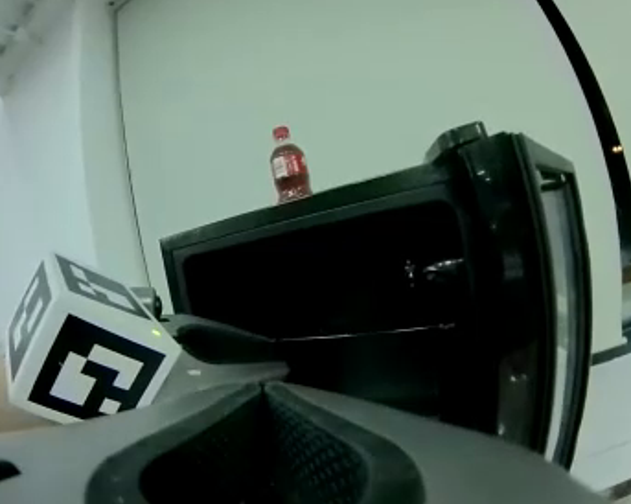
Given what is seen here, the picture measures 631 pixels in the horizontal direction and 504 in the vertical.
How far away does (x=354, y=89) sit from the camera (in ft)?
2.63

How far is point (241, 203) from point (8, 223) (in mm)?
1806

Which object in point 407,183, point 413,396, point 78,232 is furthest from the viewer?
point 78,232

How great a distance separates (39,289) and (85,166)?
1193mm

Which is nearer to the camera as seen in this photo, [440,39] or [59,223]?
[440,39]

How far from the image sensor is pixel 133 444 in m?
0.05

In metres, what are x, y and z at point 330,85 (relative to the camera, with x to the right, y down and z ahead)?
(0.062, -0.527, 0.818)

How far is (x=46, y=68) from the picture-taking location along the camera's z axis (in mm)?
973

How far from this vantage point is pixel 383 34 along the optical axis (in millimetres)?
758

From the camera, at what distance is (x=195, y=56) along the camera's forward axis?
93.6 centimetres

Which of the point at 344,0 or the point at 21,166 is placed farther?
the point at 21,166

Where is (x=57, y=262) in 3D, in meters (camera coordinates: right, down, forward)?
(-0.139, 0.006, 0.112)

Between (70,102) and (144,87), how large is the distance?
14.78 inches

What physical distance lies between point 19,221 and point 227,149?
1.50 m

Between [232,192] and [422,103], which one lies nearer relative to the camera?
[422,103]

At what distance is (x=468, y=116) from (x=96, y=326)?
0.93m

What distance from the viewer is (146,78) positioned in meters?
1.01

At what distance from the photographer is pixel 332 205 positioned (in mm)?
273

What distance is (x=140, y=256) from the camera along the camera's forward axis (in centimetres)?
107.8

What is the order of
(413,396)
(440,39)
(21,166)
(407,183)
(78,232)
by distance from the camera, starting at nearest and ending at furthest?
1. (407,183)
2. (413,396)
3. (440,39)
4. (78,232)
5. (21,166)

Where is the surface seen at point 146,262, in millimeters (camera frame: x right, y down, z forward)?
(-746, 45, 1084)

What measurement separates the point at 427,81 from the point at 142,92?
118.2cm

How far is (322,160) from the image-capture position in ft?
2.78
